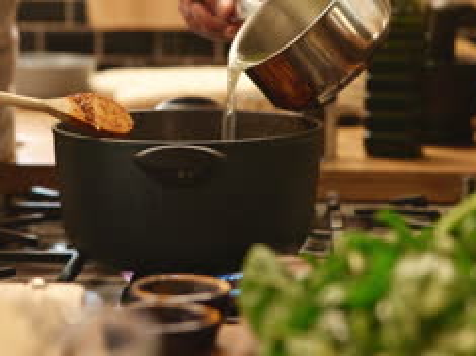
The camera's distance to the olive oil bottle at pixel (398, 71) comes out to 2.43 m.
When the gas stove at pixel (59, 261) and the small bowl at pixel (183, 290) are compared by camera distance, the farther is the gas stove.
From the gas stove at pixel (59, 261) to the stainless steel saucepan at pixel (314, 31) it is 0.34 m.
